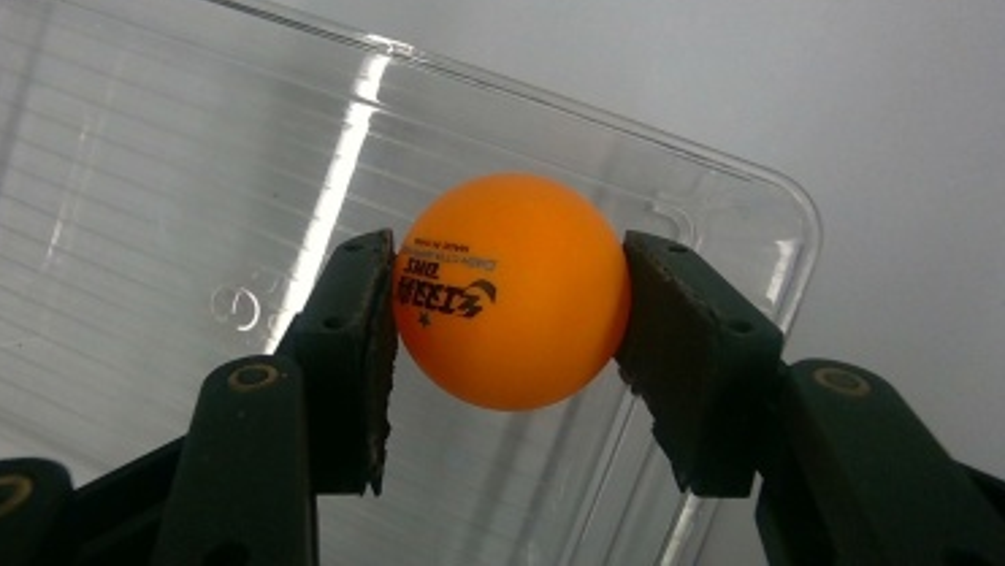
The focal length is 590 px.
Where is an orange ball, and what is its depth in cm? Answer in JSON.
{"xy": [510, 291], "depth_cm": 7.4}
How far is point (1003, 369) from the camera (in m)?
0.163
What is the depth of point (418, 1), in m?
0.185
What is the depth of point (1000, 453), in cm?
16.4
